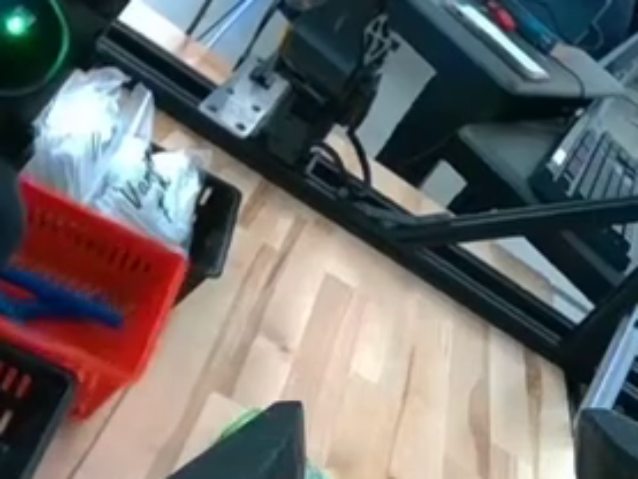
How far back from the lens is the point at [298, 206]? About 27.6 in.
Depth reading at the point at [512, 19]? Approximately 43.1 in.
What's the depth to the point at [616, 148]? Around 43.7 in.
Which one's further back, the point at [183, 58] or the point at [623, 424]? The point at [183, 58], it's more distant.
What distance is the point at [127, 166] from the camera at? 18.5 in, roughly.
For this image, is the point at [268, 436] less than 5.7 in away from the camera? yes
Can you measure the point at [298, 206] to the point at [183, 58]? 8.2 in or so.
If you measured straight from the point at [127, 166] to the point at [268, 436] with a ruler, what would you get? Somewhere around 15.8 in.
